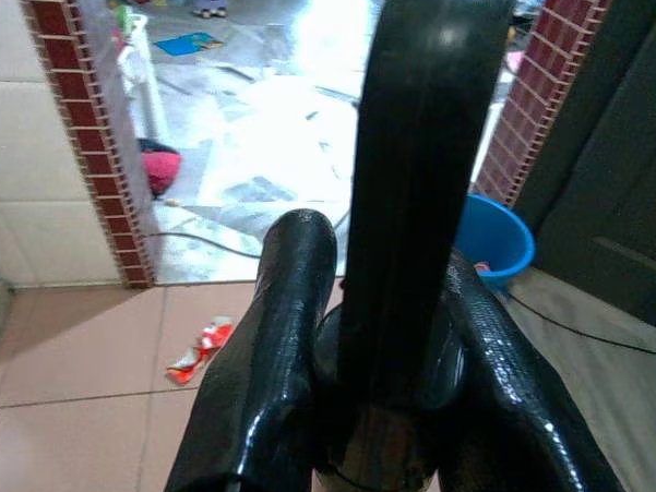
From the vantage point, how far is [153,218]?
105.2 centimetres

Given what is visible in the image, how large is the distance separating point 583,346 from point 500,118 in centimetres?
56.3

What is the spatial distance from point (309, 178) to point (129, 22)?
627 millimetres

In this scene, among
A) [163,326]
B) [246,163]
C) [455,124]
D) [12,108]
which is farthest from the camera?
[246,163]

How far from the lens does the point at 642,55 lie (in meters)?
0.80

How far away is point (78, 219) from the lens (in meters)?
0.86

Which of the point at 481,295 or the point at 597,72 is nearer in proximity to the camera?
the point at 481,295

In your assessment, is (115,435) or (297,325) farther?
(115,435)

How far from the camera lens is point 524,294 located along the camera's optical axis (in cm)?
107.7

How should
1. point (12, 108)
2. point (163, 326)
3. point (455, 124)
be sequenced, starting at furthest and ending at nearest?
1. point (163, 326)
2. point (12, 108)
3. point (455, 124)

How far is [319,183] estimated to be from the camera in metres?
1.38

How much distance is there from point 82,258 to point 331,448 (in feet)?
3.32

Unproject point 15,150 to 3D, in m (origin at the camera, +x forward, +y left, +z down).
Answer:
(0.748, 0.522, -0.161)

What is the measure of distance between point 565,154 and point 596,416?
548 mm

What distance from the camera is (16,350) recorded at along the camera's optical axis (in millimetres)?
875

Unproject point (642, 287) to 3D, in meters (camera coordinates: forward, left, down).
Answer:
(1.015, -0.738, 0.097)

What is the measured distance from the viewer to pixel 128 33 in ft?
3.57

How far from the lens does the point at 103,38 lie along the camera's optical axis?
0.74 metres

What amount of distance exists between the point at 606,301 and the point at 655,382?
0.21 meters

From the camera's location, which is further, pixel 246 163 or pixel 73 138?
pixel 246 163

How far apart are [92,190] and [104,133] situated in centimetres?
12.9

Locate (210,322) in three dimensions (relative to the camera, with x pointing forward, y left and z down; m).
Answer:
(0.970, 0.256, 0.167)

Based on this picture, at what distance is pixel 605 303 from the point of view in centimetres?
108.4
